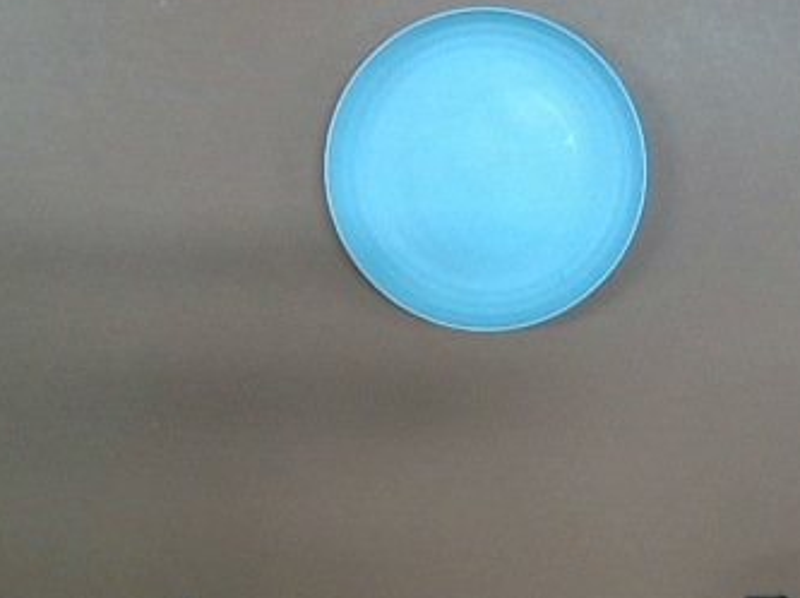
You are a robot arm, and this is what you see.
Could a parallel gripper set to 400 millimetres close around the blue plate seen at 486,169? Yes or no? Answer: yes
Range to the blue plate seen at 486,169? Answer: 23.5 inches
